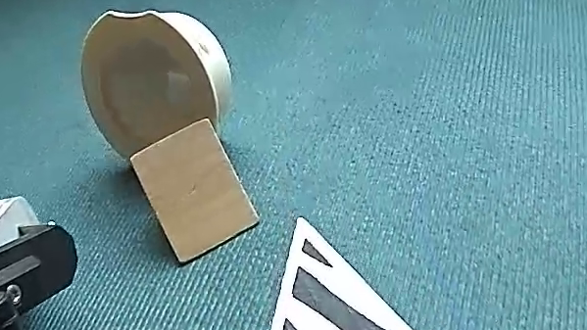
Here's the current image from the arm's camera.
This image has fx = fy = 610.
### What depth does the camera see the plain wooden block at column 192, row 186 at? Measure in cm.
About 19.0 cm.

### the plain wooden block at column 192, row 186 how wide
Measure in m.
I'd say 0.029 m.

